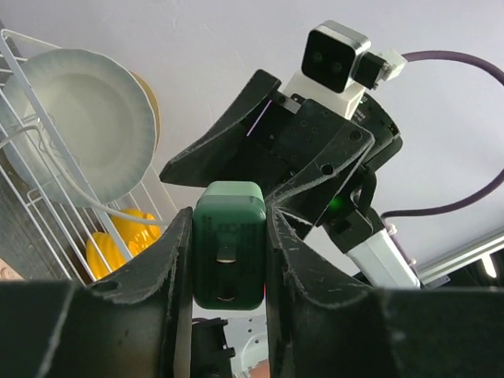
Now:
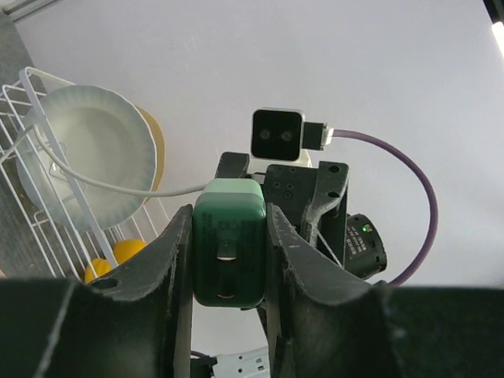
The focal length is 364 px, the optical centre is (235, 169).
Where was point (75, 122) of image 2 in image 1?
[62, 90]
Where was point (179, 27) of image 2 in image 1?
out of view
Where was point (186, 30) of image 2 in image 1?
out of view
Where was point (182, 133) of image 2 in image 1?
[172, 94]
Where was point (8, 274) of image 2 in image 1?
[8, 258]
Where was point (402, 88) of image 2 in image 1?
[401, 40]
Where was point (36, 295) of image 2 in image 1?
on the gripper
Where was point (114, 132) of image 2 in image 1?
[107, 100]
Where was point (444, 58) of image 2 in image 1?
[445, 7]
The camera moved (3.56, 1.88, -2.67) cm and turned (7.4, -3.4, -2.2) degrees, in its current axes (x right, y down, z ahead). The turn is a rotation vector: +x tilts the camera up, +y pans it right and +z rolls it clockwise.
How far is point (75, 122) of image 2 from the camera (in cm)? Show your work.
Same point in image 1: (62, 90)
Lens distortion: small
With the camera's turn undone = (62, 90) rotated by (-7.4, 3.4, 2.2) degrees = (93, 134)
Disparity in x = 93 − 75 = 18 px
Pixels from centre = 93 − 235 = -142 px
Depth = (focal length × move right − pixels from centre × move ahead) / disparity = (364 × 3.56 − (-142) × (-2.67)) / 18 = (1295.84 − 379.14) / 18 = 916.7 / 18 = 50.9 cm
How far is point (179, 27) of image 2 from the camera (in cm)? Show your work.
Same point in image 1: out of view, so can't triangulate
Depth ≈ 78.9 cm
